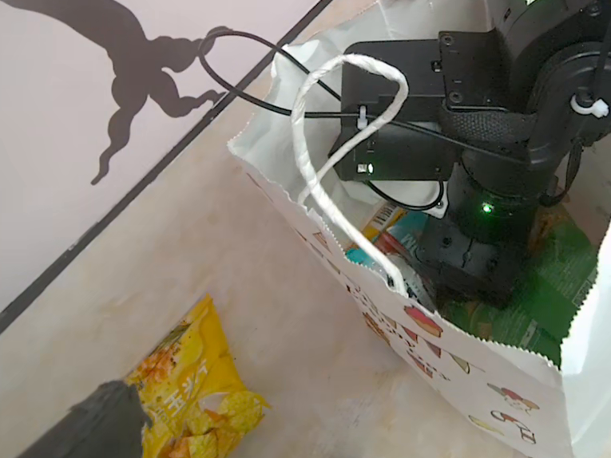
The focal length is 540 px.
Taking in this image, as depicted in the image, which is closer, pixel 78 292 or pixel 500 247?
pixel 500 247

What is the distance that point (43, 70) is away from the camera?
62.8cm

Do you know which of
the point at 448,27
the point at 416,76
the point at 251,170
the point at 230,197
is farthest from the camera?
the point at 230,197

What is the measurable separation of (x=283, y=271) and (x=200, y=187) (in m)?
0.172

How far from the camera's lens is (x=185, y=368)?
547 mm

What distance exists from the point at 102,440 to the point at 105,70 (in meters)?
0.639

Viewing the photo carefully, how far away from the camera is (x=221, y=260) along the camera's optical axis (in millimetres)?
622

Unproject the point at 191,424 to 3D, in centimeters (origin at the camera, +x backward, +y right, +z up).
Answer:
(-51.3, -8.9, -14.5)

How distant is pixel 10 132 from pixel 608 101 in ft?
2.051

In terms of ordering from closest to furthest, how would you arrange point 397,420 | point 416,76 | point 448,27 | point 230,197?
point 416,76, point 448,27, point 397,420, point 230,197

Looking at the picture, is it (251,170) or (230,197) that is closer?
(251,170)

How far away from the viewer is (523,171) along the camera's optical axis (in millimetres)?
263

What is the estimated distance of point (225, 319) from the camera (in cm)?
58.5

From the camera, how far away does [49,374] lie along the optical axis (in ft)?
2.112

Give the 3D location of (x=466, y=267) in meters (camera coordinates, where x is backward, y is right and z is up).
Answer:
(-0.339, 0.104, -0.022)

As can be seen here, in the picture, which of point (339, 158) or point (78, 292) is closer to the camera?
point (339, 158)

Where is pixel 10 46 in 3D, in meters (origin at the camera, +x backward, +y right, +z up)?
(-0.594, -0.305, 0.184)

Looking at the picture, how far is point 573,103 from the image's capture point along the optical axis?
0.203 metres

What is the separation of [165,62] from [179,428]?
1.351 ft

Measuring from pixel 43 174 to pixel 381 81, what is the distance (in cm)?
55.1

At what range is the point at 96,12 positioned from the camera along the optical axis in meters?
0.629

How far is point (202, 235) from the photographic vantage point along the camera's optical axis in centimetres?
64.8

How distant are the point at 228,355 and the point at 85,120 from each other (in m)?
0.331
